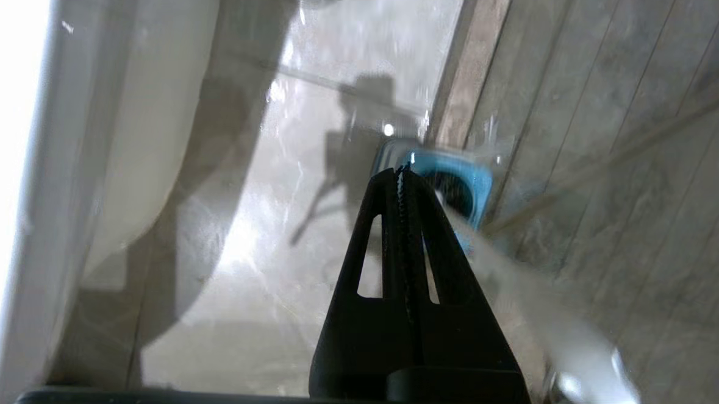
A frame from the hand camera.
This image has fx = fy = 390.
closest to lens, the holder at pixel [475, 185] or the spot at pixel [627, 111]	holder at pixel [475, 185]
the spot at pixel [225, 119] depth value (meters)	0.543
foreground pick, the spot at pixel [100, 34] vs the spot at pixel [667, 274]	spot at pixel [100, 34]
3D distance between the holder at pixel [475, 185] and the spot at pixel [592, 64] (meters)	0.307
camera depth of the spot at pixel [592, 64] (meters)	0.557
